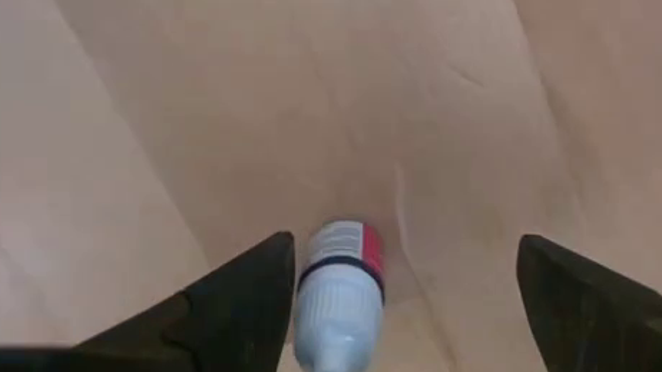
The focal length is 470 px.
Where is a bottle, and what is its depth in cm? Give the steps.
Location: (337, 292)
Edges: (295, 302), (383, 316)
Apparent size = √((383 − 295)² + (316 − 302)²) = 89 px
Real size ≈ 1.7 cm
Depth = focal length × real size / apparent size = 470 × 1.7 / 89 = 9.0 cm
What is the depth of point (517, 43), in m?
0.105
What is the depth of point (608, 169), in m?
0.112
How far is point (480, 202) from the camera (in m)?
0.115
